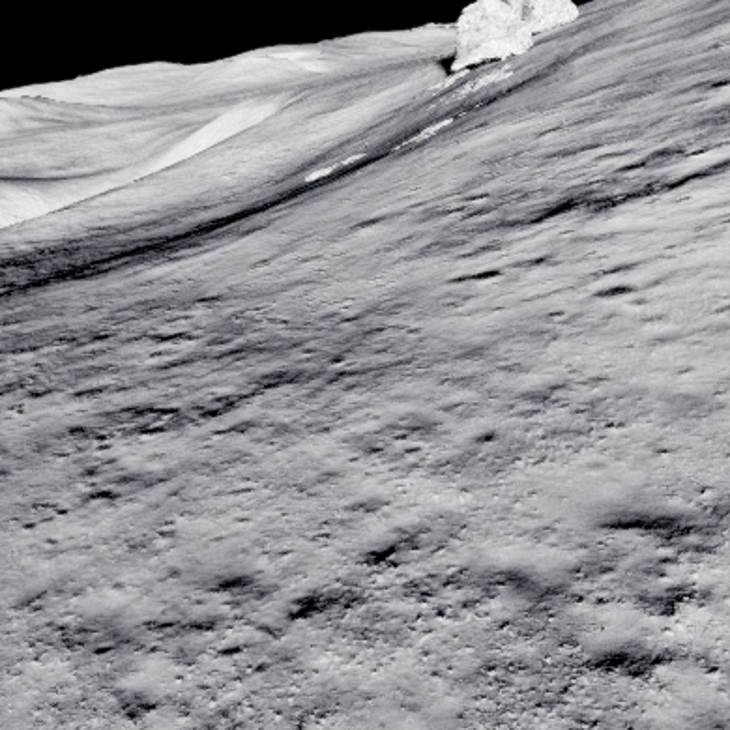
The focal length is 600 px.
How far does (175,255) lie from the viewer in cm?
2946

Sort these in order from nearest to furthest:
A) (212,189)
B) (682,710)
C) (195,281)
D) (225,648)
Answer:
(682,710) → (225,648) → (195,281) → (212,189)

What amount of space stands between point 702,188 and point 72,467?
16.9 m

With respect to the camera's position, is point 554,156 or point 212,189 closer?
point 554,156

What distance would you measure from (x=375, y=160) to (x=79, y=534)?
2744 centimetres

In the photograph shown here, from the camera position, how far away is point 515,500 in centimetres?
919

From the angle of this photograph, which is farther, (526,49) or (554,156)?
(526,49)

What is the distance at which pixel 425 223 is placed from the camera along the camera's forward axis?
20079 millimetres

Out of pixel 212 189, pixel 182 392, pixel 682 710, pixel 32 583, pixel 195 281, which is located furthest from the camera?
pixel 212 189

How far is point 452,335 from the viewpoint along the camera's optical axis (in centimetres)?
1361

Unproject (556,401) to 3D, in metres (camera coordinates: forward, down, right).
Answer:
(10.79, 0.57, 3.29)

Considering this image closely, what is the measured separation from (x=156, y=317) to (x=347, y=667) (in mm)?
15773

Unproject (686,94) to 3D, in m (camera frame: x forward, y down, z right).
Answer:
(22.09, -10.10, 11.82)

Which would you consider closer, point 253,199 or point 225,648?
point 225,648

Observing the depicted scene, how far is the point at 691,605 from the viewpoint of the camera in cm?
728

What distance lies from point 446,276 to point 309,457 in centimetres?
715

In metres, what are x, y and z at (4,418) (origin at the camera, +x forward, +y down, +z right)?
(16.28, 1.44, -10.08)

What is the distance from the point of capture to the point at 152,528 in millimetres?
10666

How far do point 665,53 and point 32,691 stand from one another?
34001mm

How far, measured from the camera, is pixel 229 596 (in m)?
8.98

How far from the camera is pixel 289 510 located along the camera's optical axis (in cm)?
1025

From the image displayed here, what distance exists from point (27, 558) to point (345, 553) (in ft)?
19.8

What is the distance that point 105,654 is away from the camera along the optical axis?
28.3 ft
